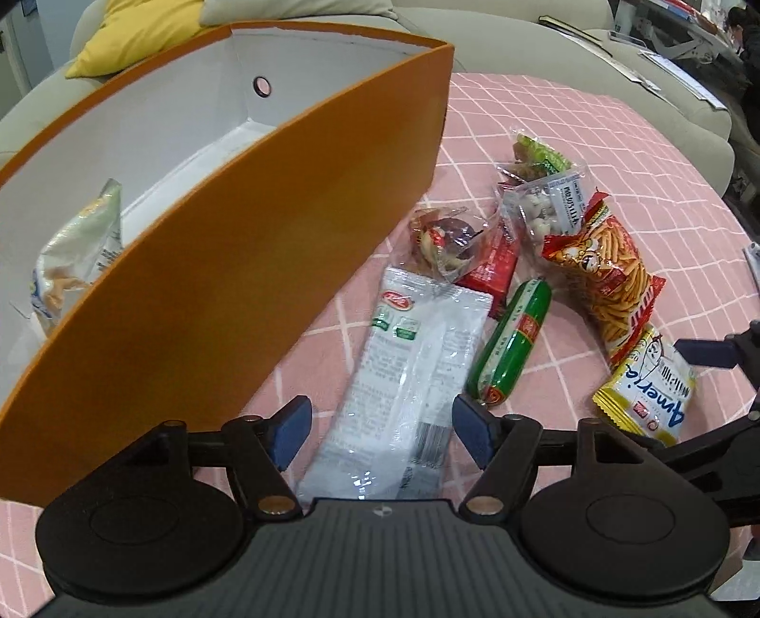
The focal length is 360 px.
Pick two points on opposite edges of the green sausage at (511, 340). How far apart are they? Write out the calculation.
Physical size ≈ 2.2 cm
Endpoints: (494, 330), (530, 351)
Size in pixels = √((530 - 494)² + (351 - 330)²) = 42 px
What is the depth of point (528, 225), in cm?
21.1
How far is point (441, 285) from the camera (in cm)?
20.0
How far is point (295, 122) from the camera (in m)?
0.100
